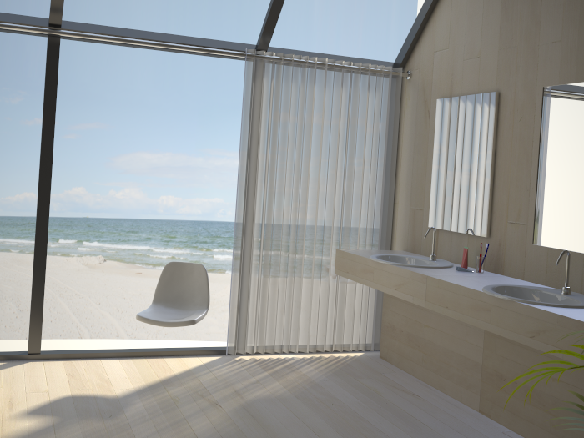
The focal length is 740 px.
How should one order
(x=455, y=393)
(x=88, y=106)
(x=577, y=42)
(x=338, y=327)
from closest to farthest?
(x=577, y=42) < (x=455, y=393) < (x=338, y=327) < (x=88, y=106)

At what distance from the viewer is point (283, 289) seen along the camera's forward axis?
16.9ft

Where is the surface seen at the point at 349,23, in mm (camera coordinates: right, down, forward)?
(1211, -4079, 15237)

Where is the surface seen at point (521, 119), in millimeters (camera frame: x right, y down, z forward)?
(1304, -564, 4179)

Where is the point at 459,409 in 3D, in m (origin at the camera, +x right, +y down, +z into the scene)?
(0.96, 1.08, 4.31)

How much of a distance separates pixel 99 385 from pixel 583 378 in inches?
102

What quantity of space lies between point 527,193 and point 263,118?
72.8 inches

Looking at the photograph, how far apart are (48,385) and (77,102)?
438 inches

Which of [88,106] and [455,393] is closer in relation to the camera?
[455,393]

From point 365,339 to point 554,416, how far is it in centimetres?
187

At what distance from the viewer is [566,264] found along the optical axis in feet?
12.6

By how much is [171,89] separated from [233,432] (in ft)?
39.4

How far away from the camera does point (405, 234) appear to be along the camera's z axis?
211 inches

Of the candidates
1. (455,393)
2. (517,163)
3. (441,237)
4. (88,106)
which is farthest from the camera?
(88,106)

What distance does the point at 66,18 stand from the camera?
46.8 ft

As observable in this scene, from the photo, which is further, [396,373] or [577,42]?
[396,373]

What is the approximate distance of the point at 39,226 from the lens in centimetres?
466

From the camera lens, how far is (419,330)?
4.89m

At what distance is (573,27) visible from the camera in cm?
381

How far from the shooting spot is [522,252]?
415 cm

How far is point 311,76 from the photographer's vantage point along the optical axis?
5.12 meters

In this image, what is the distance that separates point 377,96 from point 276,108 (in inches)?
31.0

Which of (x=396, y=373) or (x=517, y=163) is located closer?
(x=517, y=163)
